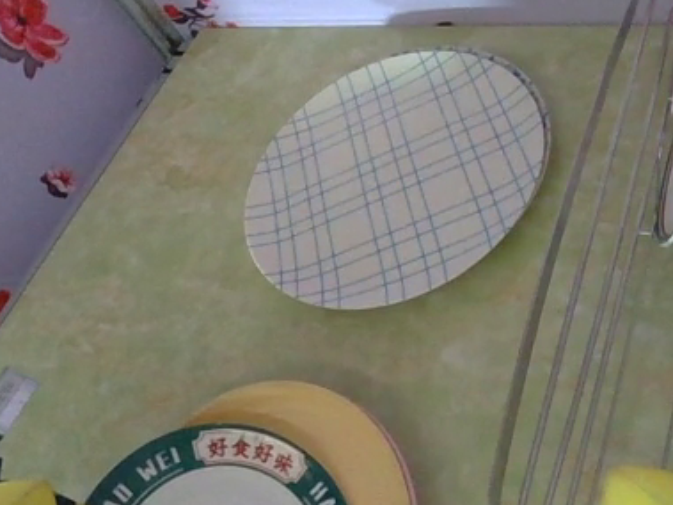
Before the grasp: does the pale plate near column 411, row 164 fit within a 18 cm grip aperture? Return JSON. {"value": false}
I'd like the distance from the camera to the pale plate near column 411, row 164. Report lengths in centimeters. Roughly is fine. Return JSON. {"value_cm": 56}
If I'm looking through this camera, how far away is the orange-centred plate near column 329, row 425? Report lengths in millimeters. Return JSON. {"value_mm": 456}
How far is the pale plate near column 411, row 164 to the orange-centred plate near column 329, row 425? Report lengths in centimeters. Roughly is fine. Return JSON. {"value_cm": 22}
